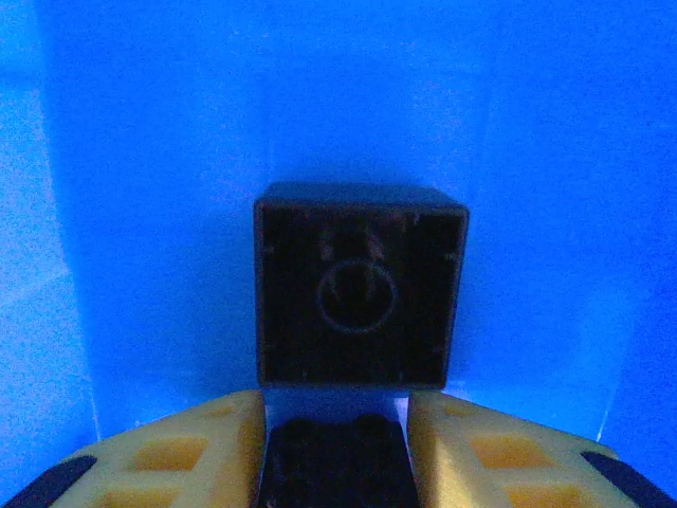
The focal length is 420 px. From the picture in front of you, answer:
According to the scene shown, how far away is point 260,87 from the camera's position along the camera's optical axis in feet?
0.255

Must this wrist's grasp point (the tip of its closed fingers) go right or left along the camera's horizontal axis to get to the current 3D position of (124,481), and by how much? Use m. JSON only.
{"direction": "left", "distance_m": 0.030}

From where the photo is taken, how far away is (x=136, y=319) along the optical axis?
9.2 cm

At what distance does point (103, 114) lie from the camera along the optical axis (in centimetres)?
7.8

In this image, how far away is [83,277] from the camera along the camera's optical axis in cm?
8.8

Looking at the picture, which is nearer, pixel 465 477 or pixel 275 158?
pixel 465 477

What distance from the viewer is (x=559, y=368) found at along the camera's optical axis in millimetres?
98

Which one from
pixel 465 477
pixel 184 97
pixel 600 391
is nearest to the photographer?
pixel 465 477

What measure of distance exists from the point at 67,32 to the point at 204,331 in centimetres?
6.3

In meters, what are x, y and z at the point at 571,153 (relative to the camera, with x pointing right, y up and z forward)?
(0.048, 0.020, 0.083)

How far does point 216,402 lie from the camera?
82mm

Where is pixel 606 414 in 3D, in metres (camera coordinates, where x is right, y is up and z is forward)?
(0.068, -0.039, 0.102)

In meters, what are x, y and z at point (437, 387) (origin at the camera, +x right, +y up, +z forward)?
(0.020, -0.025, 0.079)

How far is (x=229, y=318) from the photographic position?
0.092 metres

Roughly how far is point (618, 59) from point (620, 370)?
69 millimetres

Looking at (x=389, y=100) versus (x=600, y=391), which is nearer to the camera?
(x=389, y=100)

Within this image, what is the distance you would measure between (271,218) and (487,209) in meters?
0.045

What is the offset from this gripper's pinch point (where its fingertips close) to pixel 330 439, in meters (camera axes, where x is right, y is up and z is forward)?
(-0.001, -0.006, 0.000)

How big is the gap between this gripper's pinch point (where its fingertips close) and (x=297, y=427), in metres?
0.010

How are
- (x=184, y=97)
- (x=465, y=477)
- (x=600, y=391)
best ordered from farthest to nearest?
1. (x=600, y=391)
2. (x=184, y=97)
3. (x=465, y=477)

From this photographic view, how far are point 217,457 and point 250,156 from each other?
5.4cm

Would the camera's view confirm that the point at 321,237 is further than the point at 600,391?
No

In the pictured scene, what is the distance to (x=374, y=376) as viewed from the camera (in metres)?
0.080

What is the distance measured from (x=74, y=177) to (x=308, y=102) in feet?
0.159

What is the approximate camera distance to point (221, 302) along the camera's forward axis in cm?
9.1

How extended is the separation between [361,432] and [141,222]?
6.6cm
